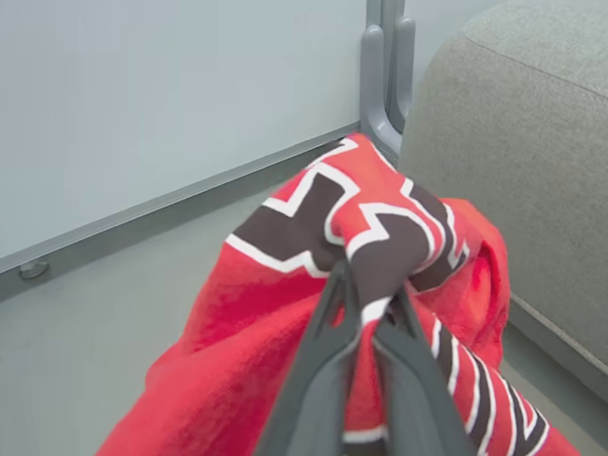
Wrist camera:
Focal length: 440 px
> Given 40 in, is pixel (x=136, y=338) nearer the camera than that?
Yes.
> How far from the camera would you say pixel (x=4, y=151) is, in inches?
19.7 in.
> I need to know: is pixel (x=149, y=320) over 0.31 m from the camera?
Yes.
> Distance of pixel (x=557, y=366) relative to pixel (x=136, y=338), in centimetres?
51.8 cm.
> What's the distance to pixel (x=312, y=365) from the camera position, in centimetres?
7.5 cm.
